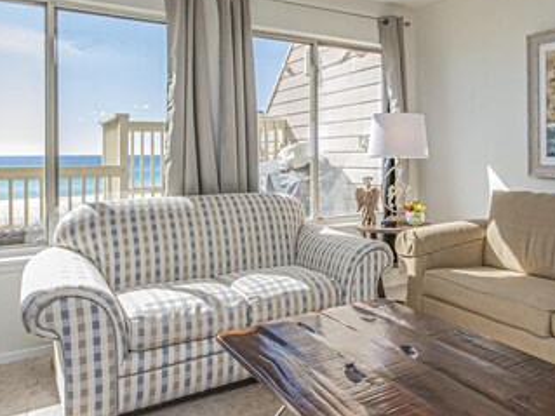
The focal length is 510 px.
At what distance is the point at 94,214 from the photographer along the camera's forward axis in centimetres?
300

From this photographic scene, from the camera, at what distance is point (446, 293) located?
2.95 meters

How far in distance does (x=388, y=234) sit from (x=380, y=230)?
0.44 feet

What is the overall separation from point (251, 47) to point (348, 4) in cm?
107

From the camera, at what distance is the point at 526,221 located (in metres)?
2.97

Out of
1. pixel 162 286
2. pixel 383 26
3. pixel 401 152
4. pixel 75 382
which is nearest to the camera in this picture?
pixel 75 382

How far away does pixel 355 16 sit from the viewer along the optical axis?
408 cm

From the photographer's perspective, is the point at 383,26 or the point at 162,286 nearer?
the point at 162,286

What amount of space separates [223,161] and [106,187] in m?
0.76

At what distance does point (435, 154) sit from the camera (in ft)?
13.8

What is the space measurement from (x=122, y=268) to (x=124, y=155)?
0.92 meters

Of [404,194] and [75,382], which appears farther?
[404,194]

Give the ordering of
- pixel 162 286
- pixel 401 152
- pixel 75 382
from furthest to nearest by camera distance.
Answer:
pixel 401 152 → pixel 162 286 → pixel 75 382

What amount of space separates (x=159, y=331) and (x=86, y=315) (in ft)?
1.05

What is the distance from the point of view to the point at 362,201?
376cm

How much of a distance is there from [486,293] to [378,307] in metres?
0.72

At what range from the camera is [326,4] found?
392 cm

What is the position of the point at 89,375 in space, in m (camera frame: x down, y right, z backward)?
(0.66, -0.74, -2.32)

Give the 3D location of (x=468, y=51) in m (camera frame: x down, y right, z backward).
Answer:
(-1.26, 1.54, -3.78)

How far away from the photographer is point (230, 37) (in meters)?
3.45

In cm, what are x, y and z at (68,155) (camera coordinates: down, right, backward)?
(-35, -128, -342)

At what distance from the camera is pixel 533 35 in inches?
125
